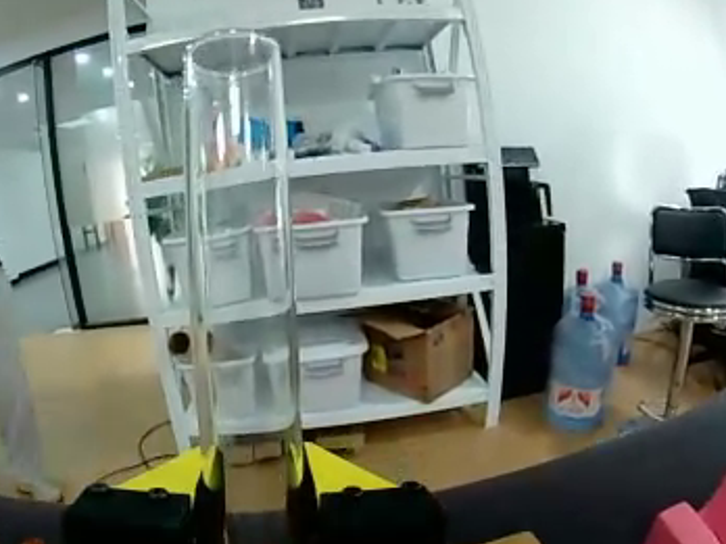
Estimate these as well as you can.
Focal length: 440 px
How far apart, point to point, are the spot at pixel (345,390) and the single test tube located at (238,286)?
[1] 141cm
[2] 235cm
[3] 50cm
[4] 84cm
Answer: 1
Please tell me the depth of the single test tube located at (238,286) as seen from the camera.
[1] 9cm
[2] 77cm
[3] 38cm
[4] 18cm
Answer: 1
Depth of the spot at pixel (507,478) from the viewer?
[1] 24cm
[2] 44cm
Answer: 1
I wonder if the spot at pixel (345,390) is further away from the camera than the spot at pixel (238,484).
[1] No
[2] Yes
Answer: 2
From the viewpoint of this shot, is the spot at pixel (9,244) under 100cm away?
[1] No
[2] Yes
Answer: 1
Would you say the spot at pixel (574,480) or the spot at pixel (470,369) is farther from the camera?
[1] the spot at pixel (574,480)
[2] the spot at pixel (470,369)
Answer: 2
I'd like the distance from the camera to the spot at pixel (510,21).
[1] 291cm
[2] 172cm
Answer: 2
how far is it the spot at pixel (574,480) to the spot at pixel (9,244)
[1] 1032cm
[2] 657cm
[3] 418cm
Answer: 3
